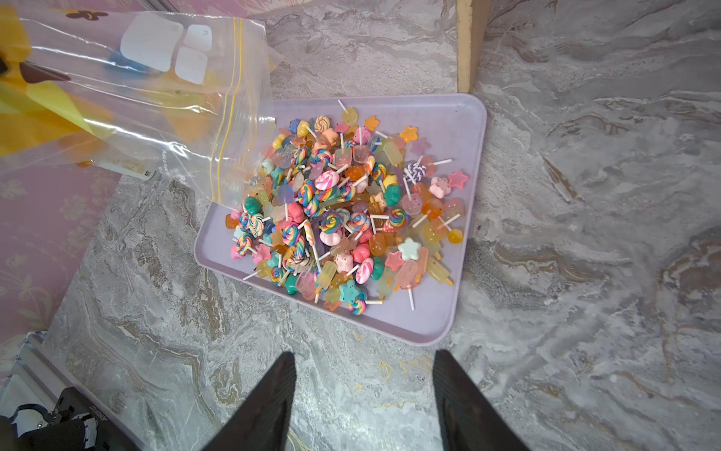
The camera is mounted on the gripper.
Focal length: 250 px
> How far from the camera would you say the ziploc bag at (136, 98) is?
185 millimeters.
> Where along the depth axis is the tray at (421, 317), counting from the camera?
257 millimeters.
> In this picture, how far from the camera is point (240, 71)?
213 millimeters.
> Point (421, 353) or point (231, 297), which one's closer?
Point (421, 353).
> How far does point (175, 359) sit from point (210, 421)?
102 millimeters.
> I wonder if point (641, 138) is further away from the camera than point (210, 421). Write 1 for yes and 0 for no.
0
